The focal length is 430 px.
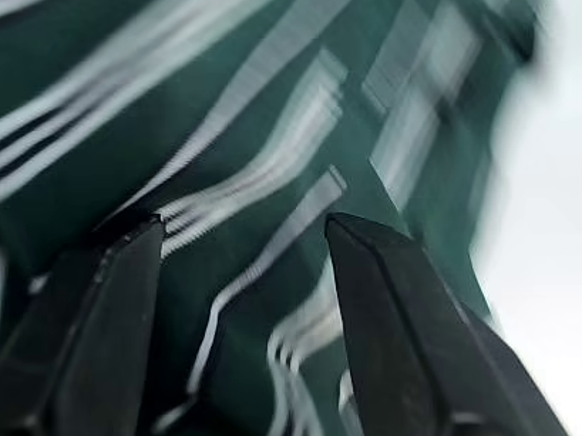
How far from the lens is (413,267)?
7.3 centimetres

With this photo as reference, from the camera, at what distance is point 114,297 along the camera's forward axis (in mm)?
65

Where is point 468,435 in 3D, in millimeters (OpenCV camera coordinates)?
(21, 27, 56)

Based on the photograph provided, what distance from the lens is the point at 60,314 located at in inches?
2.21

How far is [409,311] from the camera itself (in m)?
0.064

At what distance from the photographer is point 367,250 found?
7.7cm

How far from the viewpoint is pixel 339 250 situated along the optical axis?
8.8 centimetres

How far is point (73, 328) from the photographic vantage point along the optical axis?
0.181 feet

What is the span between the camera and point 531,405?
6.0 centimetres

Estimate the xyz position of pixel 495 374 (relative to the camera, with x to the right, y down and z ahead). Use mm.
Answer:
(26, 20, 60)

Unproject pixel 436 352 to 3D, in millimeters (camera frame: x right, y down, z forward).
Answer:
(19, 18, 60)

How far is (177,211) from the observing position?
102 millimetres
